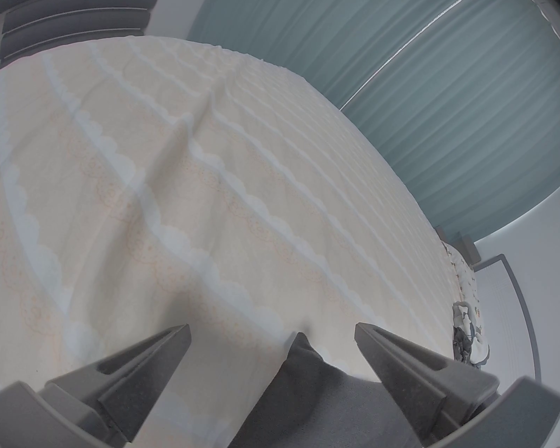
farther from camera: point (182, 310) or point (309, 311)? Point (309, 311)
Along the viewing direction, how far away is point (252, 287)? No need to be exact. 0.12 metres
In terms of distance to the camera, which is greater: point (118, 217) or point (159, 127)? Point (159, 127)
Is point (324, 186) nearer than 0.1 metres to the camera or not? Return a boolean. False
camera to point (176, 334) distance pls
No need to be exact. 0.07 metres
